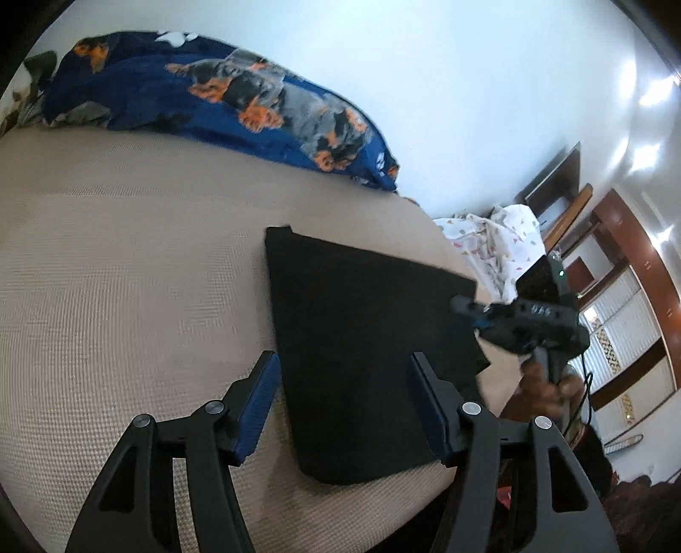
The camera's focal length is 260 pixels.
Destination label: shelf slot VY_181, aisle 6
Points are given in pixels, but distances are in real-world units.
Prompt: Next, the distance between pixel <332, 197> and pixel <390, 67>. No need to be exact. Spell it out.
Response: forty-two centimetres

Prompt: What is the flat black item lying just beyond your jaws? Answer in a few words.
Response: a folded piece of cloth

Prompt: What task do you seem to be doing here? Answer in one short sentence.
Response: I seem to be folding a black cloth on a bed.

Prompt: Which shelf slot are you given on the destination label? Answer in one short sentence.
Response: The shelf slot is VY_181.

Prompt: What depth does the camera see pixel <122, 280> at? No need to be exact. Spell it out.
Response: sixteen centimetres

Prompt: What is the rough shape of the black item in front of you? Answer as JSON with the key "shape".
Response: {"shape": "rectangular"}

